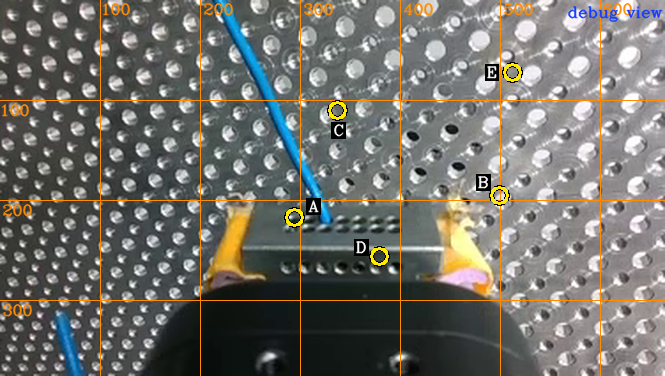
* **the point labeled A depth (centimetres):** 12.1
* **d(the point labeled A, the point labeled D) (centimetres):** 2.2
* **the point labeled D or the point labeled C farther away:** point labeled C
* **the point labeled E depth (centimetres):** 24.4
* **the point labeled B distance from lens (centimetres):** 27.0
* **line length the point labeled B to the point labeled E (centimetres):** 6.2
